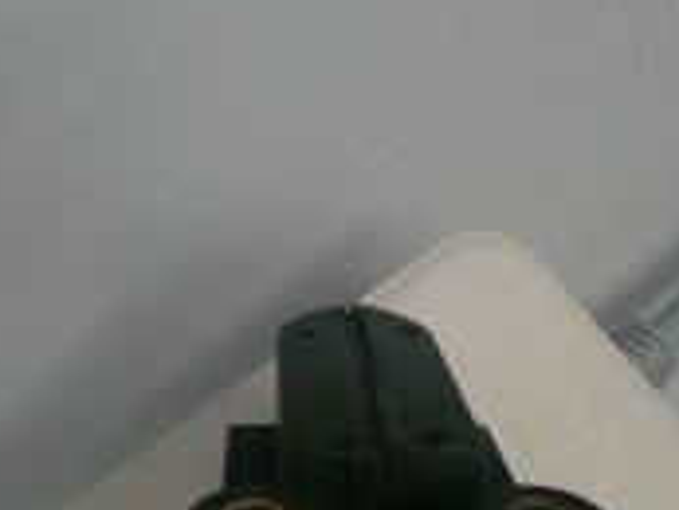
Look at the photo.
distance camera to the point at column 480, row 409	123 millimetres
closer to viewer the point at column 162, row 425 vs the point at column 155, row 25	the point at column 162, row 425
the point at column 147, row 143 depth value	159 millimetres
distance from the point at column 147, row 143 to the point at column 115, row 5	33 millimetres
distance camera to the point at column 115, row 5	172 millimetres
